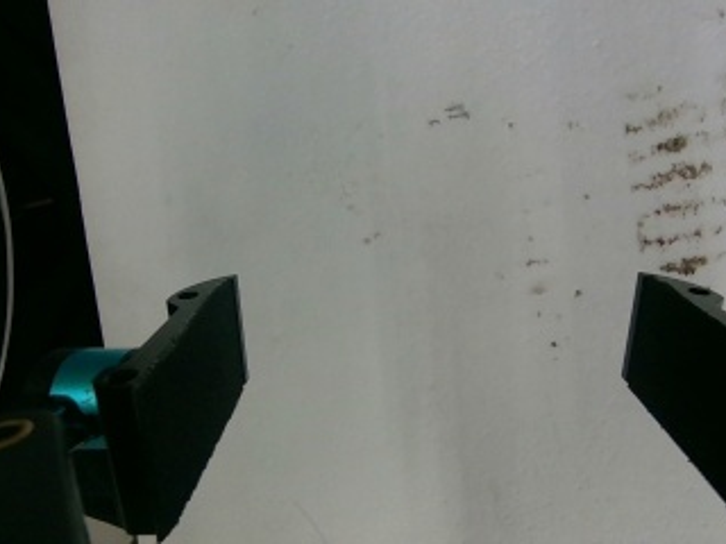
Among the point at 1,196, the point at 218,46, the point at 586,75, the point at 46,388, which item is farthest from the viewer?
the point at 1,196

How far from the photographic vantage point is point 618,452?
0.187 meters

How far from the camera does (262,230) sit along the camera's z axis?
205 mm

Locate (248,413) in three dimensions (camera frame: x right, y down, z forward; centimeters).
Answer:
(-4.8, 6.0, 21.0)

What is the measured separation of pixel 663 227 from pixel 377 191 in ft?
0.359

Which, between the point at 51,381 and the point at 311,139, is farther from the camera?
the point at 311,139

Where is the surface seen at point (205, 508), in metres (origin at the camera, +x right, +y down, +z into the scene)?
(-0.068, 0.103, 0.216)

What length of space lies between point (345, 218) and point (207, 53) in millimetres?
89

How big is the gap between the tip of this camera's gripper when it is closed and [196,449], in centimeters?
5.6

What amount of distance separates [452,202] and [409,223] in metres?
0.019

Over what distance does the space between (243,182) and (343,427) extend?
0.109m

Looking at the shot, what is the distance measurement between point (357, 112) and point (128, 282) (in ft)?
0.398

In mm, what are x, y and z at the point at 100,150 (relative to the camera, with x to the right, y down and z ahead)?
(-112, -52, 214)

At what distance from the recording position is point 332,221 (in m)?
0.200

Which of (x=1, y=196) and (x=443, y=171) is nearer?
(x=443, y=171)

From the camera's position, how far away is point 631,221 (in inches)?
7.16

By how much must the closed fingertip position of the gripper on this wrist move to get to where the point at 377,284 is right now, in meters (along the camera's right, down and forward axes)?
(-0.007, -0.001, 0.087)

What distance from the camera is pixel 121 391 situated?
64 mm

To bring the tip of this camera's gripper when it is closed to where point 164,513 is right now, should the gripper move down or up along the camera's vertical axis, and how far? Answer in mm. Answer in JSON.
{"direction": "down", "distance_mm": 27}

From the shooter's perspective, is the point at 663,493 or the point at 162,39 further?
the point at 162,39

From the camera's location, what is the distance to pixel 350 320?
0.660ft

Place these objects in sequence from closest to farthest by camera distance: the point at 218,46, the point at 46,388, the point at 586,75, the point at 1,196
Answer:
the point at 46,388 < the point at 586,75 < the point at 218,46 < the point at 1,196

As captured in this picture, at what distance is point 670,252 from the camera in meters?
0.180

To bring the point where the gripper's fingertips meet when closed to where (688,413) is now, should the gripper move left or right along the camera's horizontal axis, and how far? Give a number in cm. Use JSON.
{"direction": "right", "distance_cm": 4.2}

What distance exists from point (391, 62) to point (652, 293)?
0.140m

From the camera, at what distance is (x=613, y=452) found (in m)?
0.187

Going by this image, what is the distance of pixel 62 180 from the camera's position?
327 millimetres
